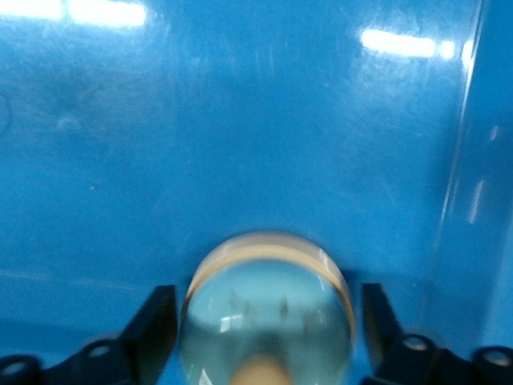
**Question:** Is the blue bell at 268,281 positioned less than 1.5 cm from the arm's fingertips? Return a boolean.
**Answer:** False

